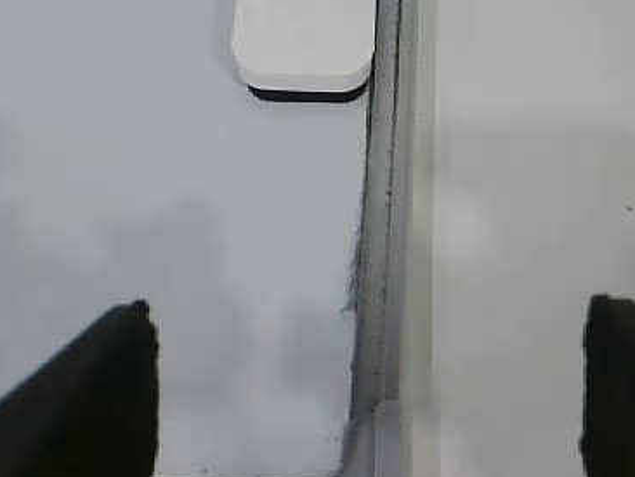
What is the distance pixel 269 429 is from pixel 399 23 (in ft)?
0.68

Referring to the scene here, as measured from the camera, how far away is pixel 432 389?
0.32m

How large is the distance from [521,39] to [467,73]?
3.6 centimetres

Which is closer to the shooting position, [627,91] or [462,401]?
[462,401]

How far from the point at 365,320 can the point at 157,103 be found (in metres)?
0.14

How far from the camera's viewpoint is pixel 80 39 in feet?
1.31

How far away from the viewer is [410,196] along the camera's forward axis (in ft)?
1.18

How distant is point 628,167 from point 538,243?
2.34 inches

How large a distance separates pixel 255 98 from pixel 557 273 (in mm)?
152

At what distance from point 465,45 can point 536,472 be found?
202mm

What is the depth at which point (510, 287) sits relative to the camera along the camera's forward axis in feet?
1.11

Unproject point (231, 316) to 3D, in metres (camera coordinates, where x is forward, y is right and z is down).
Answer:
(0.327, -0.032, 0.029)

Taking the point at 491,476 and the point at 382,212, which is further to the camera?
the point at 382,212

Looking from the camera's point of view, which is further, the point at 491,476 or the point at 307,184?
the point at 307,184

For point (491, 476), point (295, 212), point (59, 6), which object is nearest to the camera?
point (491, 476)

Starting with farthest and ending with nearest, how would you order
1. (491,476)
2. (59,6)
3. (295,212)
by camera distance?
1. (59,6)
2. (295,212)
3. (491,476)

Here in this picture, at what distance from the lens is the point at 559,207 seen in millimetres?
356

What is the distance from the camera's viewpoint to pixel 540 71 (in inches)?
15.49

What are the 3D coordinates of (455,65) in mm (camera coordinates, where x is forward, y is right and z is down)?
(396, 65, -82)

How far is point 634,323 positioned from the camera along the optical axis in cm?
10.6

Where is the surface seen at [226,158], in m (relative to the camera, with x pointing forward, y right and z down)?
(0.362, -0.038, -0.034)

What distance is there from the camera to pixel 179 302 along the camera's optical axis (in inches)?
12.98

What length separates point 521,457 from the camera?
30.5 centimetres
